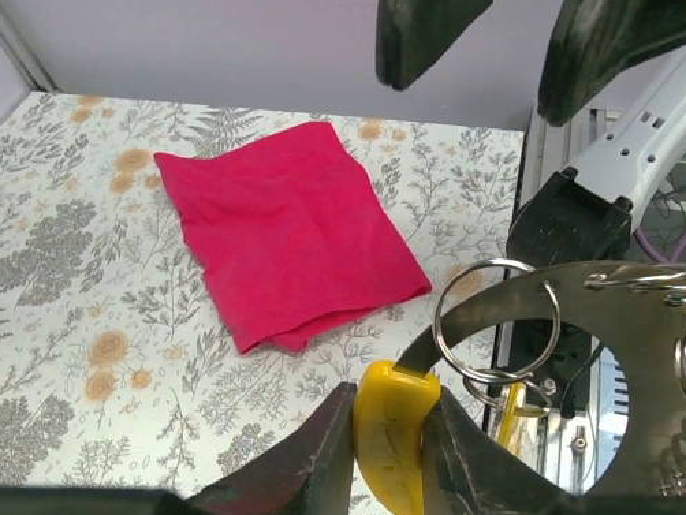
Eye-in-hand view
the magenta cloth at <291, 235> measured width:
0.202 m
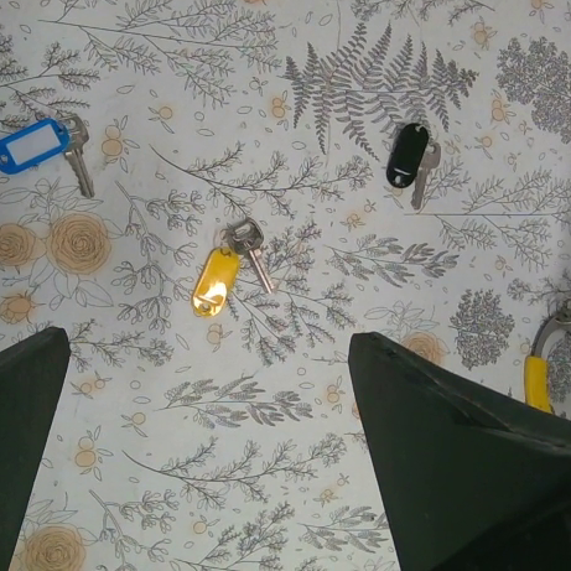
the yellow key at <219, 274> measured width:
0.022 m
